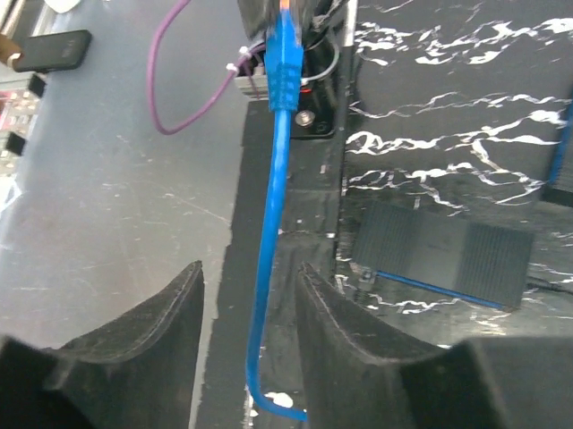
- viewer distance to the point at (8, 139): 561 millimetres
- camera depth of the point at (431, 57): 443 millimetres
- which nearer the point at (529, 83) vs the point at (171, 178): the point at (529, 83)
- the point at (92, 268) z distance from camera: 472 millimetres
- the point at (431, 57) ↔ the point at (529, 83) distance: 100 millimetres
